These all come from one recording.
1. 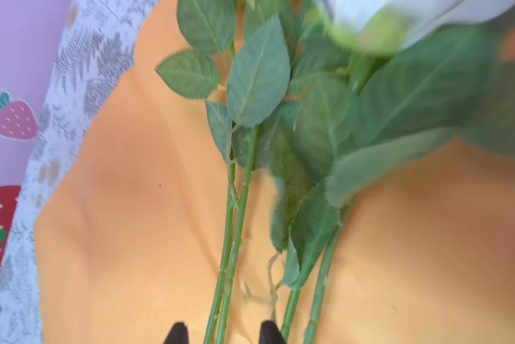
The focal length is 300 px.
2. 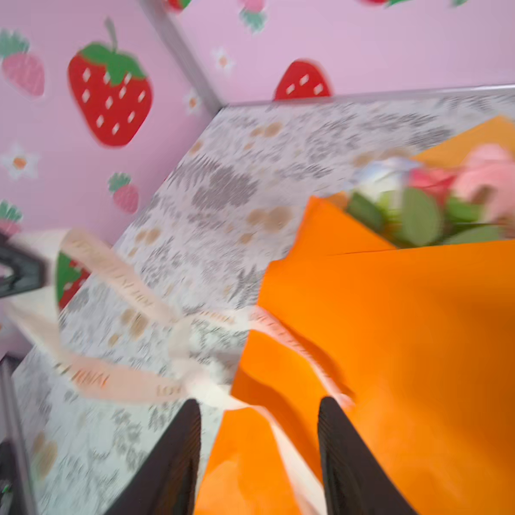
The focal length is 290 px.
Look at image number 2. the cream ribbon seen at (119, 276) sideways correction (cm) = left 9
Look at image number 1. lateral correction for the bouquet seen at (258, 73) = right
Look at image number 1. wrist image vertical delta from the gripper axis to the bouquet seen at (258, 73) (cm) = up 6
